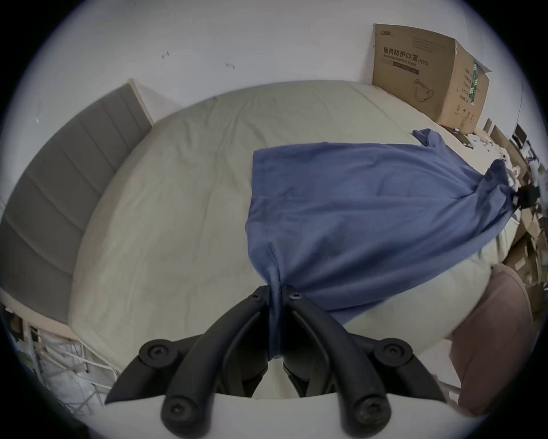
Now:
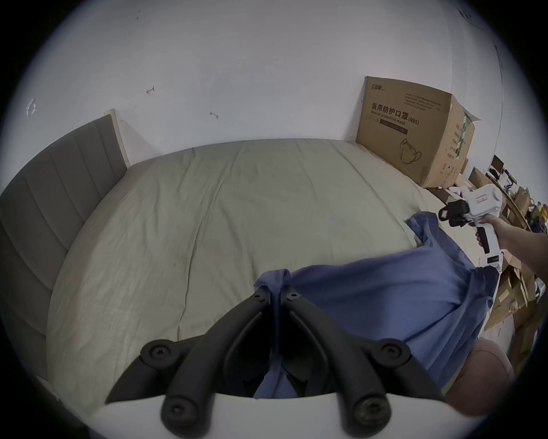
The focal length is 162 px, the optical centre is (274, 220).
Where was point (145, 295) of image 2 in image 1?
[180, 186]
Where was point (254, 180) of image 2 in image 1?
[274, 105]
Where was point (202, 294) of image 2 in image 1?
[232, 171]
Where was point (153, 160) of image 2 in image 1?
[176, 113]
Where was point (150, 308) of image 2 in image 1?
[184, 192]
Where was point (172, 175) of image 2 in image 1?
[199, 115]
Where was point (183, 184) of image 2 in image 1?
[210, 117]
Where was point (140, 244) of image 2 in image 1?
[176, 158]
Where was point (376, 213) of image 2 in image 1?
[387, 126]
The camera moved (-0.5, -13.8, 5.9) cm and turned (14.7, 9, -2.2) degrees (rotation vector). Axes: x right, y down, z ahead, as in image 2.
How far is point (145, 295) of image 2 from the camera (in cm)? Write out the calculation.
Match in image 1: (180, 186)
Lens distortion: too large to triangulate
Estimated depth ≈ 20.7 cm
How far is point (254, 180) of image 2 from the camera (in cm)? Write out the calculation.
Match in image 1: (274, 105)
Lens distortion: too large to triangulate
Estimated depth ≈ 48.2 cm
